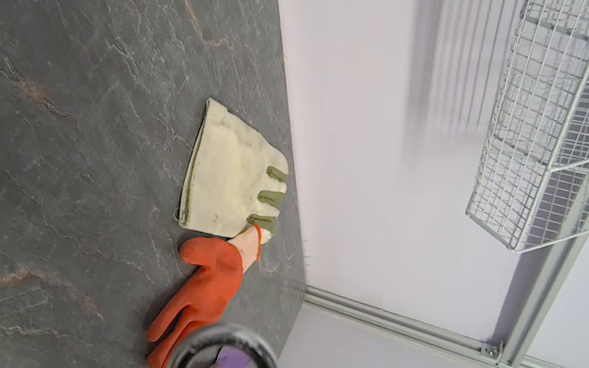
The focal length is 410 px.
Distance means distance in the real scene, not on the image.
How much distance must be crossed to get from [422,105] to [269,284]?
0.349 meters

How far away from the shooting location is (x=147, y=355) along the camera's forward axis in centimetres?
39.4

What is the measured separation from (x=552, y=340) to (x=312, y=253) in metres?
0.427

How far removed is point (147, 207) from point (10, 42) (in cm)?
17.5

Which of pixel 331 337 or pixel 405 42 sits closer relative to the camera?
pixel 405 42

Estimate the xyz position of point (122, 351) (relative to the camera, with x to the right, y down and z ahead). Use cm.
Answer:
(-16.2, 14.9, 35.6)

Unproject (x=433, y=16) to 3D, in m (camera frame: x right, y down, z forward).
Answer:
(0.158, -0.185, 0.543)

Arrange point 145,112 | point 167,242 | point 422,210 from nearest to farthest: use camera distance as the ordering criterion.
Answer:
1. point 145,112
2. point 167,242
3. point 422,210

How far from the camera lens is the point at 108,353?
13.23 inches

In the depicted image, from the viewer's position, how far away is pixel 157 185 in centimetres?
36.8

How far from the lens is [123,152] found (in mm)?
318

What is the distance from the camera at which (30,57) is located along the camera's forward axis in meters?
0.230

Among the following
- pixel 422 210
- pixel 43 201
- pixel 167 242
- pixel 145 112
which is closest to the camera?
pixel 43 201

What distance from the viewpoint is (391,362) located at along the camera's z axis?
2.845 ft

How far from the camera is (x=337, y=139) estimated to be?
2.266 ft

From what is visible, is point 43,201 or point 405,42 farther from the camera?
point 405,42

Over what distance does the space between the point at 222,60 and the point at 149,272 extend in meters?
0.223

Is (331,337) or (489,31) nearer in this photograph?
(489,31)

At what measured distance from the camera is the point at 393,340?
2.958 feet

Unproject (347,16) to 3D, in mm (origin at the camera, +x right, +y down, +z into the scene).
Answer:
(61, -201, 566)

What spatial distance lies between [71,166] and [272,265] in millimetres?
460

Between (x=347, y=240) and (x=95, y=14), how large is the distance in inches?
25.43

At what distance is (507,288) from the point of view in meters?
0.768
